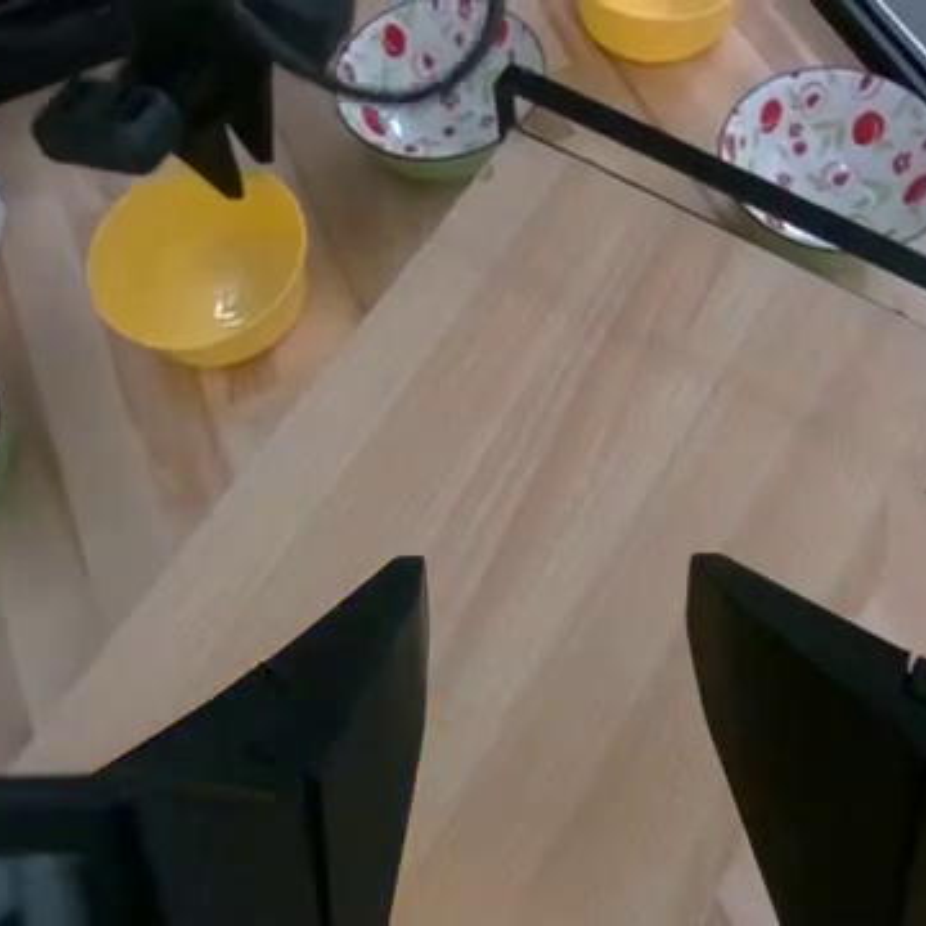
(1) What's the spacing between the jaw tips and the yellow mini bowl near (196,253)?
A. 85 cm
B. 23 cm
C. 44 cm
D. 12 cm
Solution: C. 44 cm
